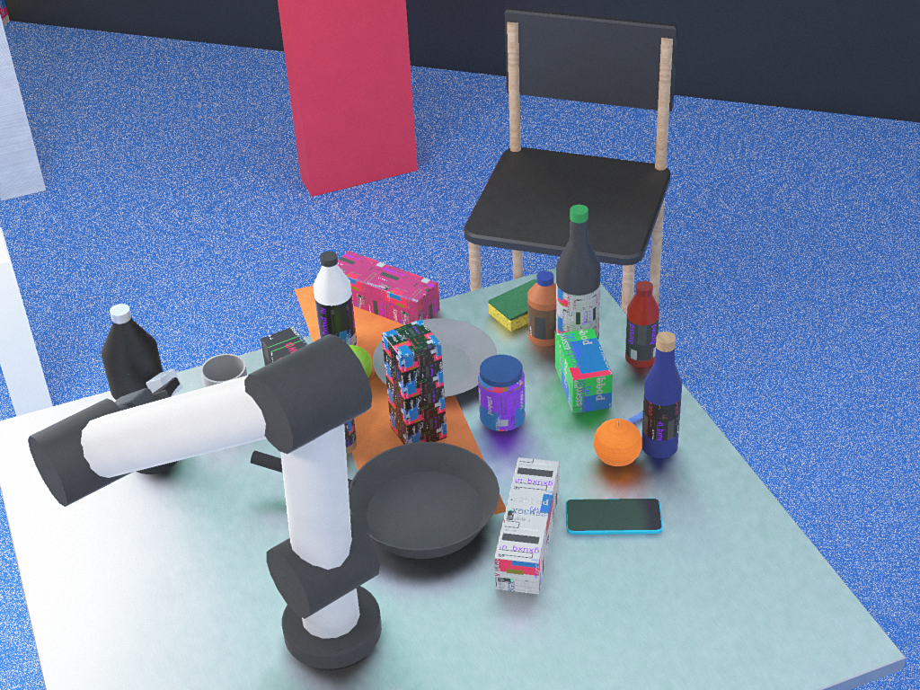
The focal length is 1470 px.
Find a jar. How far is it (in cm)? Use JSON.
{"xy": [501, 393], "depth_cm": 242.1}
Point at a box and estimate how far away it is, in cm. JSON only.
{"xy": [389, 289], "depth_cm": 269.6}
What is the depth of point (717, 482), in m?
2.369
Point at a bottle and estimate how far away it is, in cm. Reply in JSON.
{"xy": [662, 401], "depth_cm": 233.8}
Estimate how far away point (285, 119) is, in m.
4.891
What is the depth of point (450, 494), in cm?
236.6
